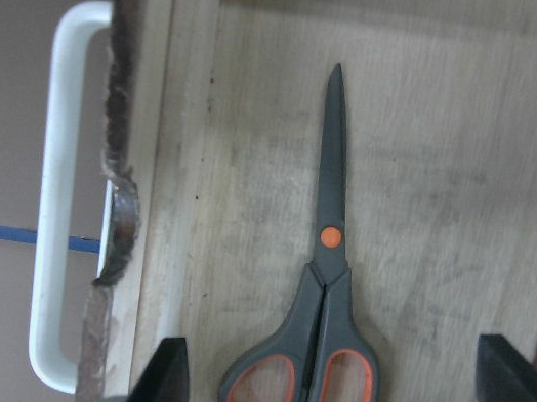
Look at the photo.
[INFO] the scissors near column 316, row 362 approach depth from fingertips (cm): 6.2
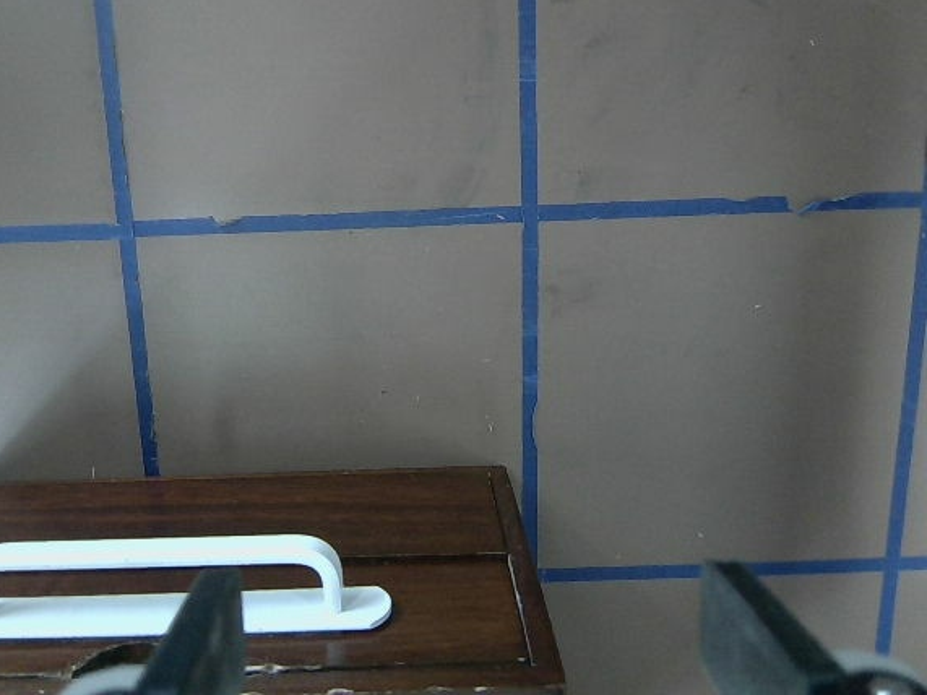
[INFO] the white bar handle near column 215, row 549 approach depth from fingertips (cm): 16.5
